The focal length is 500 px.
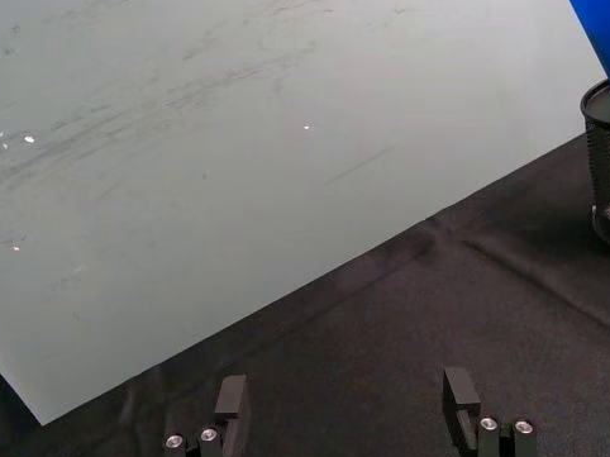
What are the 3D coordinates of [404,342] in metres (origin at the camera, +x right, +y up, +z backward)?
(0.067, -0.076, -0.338)

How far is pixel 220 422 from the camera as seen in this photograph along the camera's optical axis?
16.5cm

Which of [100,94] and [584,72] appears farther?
[584,72]

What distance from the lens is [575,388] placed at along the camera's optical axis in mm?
259

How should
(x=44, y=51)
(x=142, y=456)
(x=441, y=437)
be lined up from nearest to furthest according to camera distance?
(x=441, y=437), (x=142, y=456), (x=44, y=51)

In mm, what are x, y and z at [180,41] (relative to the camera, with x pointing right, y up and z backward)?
(-154, 232, -608)

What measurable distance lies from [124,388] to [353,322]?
0.198 m

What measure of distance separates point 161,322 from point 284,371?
421 mm

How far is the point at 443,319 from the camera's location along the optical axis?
341 mm

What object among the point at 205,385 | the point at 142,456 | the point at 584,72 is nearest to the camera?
the point at 142,456

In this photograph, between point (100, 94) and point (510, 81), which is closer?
point (100, 94)

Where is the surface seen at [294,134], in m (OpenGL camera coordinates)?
(-0.014, 0.132, -0.694)

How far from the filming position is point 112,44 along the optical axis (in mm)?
588

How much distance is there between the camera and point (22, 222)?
632mm

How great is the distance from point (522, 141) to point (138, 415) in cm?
71.2

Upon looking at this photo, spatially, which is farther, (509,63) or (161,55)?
(509,63)

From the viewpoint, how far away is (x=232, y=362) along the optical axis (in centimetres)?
39.4

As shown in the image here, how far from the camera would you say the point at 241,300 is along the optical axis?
2.501 ft

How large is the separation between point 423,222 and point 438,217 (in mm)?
14

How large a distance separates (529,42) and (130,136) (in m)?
0.615

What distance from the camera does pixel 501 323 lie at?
316 millimetres

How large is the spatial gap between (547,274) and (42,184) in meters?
0.573

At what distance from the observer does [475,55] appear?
73.4 cm
